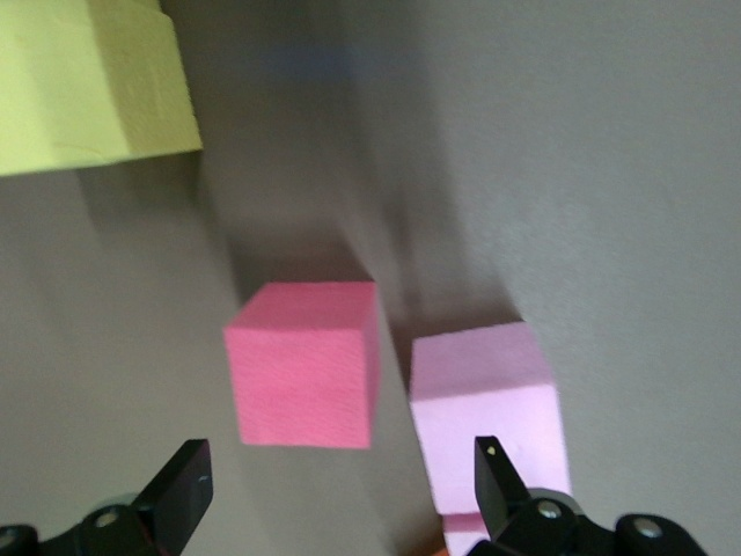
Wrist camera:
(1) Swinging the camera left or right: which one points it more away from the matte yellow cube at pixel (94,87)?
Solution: Right.
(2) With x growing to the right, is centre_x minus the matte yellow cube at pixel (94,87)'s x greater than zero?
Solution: Yes.
